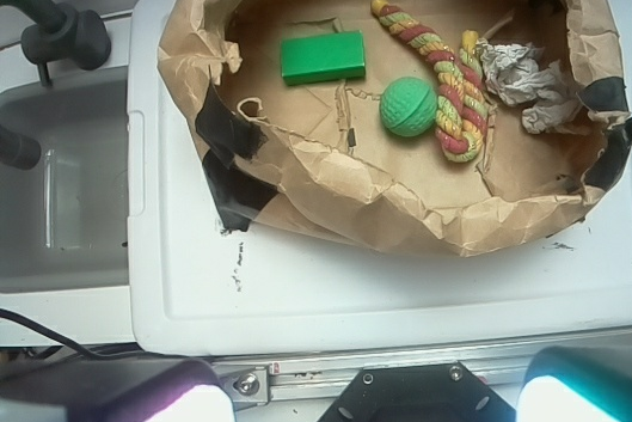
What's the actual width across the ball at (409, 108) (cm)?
around 3.9 cm
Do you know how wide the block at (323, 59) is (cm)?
around 3.5 cm
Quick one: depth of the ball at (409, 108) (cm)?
around 26.4 cm
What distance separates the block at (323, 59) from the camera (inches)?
around 11.3 in
